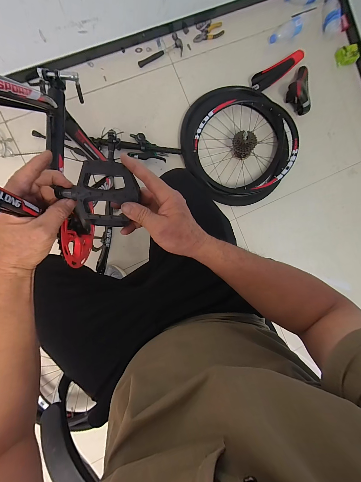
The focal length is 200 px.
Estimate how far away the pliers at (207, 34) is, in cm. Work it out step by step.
Edge pixels: (193, 38), (224, 31)
Real size across the view ≈ 14.9 cm
Size in pixels = √((224 - 193)² + (38 - 31)²) = 32 px
Depth = focal length × real size / size in pixels = 200 × 14.9 / 32 = 93.1 cm
